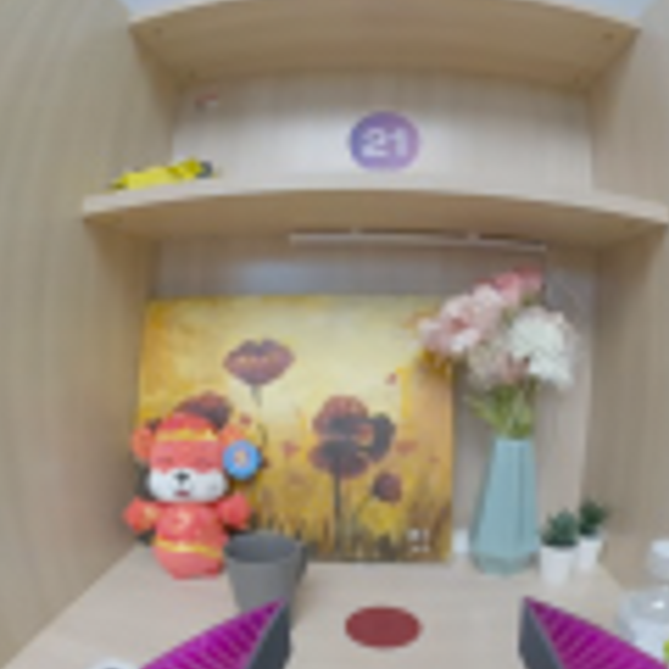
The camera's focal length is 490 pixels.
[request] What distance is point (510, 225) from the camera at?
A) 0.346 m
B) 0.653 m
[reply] B)
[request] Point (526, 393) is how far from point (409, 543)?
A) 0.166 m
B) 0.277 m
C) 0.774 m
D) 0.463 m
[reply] B)
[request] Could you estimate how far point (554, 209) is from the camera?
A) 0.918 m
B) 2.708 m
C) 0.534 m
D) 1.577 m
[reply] C)
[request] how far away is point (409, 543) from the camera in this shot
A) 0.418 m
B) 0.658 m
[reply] B)
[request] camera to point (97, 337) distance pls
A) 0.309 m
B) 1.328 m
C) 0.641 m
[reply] C)
